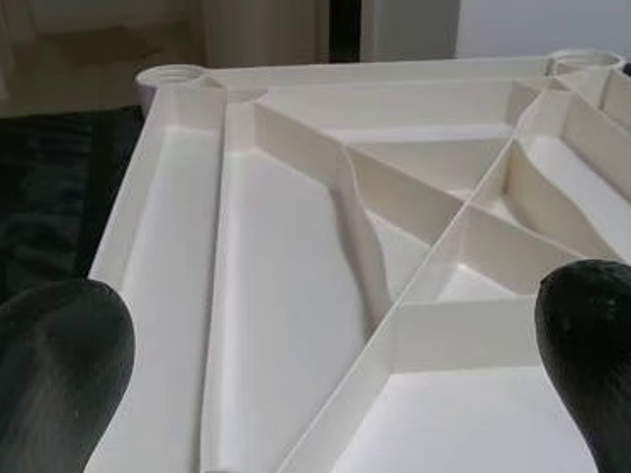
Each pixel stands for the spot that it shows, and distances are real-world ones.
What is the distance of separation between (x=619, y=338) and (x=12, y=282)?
0.330m

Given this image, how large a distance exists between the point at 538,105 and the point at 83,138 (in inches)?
12.25

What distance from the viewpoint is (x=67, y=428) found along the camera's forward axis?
7.8 centimetres

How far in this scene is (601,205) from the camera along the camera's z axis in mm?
361

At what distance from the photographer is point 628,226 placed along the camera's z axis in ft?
1.109

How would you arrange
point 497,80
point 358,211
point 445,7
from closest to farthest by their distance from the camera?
point 358,211
point 497,80
point 445,7

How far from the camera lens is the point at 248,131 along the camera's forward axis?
1.406 feet

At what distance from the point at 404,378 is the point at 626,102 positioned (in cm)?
28.0

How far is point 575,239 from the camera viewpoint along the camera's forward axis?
1.020ft

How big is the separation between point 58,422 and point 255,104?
36.2 centimetres

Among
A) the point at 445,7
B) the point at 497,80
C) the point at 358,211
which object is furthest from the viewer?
the point at 445,7

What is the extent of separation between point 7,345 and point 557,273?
73mm

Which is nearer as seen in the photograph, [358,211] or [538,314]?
[538,314]

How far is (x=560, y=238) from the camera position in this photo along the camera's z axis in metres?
0.318

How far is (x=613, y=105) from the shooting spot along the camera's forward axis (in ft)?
1.482

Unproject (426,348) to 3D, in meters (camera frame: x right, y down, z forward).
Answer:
(0.039, 0.040, 0.245)

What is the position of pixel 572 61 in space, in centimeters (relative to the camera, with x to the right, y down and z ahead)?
(18.6, -12.7, 51.2)

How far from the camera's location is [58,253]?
14.46 inches

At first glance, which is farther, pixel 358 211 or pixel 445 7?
pixel 445 7

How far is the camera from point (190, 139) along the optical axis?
43.8 cm

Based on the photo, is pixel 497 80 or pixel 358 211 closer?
pixel 358 211

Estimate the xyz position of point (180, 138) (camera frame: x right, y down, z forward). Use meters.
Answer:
(-0.087, -0.063, 0.442)

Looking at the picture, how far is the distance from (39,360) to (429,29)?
0.670 m
